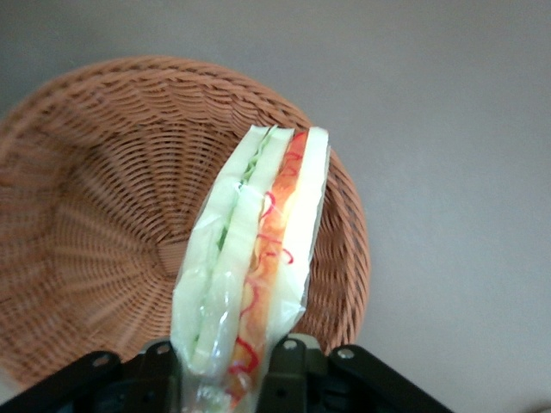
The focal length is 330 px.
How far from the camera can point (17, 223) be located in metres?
0.26

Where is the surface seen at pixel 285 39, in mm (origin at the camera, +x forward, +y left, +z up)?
(263, -6, 136)

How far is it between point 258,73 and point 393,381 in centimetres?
23.8

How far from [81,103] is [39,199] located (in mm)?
89

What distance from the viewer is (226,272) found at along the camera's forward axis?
0.387 ft

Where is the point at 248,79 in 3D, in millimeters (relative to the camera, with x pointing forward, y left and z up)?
(218, 19, 86)

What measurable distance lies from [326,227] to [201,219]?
13.5 centimetres

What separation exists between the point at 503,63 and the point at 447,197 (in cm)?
11.5

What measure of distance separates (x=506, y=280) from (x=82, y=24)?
1.355ft

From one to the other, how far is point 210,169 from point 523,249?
277mm

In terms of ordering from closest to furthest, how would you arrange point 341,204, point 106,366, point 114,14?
point 106,366 < point 341,204 < point 114,14

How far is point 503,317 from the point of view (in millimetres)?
298

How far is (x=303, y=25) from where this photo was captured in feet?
0.86

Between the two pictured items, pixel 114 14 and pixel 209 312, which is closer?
pixel 209 312

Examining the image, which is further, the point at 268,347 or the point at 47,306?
the point at 47,306

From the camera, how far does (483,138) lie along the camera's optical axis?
0.28 meters

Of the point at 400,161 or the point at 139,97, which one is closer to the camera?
the point at 139,97

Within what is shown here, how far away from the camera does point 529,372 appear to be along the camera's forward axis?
30.6 cm

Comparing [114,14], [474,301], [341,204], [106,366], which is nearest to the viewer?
[106,366]

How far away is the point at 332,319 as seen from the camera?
249mm

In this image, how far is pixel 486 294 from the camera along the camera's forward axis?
295 millimetres

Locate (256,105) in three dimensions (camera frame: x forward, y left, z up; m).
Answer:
(0.221, 0.014, 0.070)

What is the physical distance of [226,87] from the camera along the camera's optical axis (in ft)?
0.71
